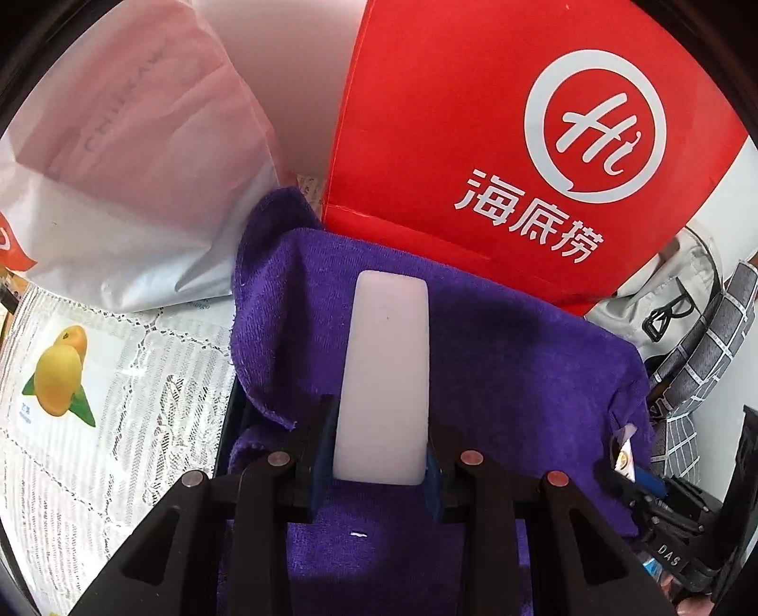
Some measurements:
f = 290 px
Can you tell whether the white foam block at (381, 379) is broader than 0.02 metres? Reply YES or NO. YES
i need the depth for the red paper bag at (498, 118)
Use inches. 3.5 inches
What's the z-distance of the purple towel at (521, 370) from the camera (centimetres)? 18.9 centimetres
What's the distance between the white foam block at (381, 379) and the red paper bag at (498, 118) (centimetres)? 11.6 centimetres
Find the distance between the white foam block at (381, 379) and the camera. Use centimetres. 9.8 centimetres
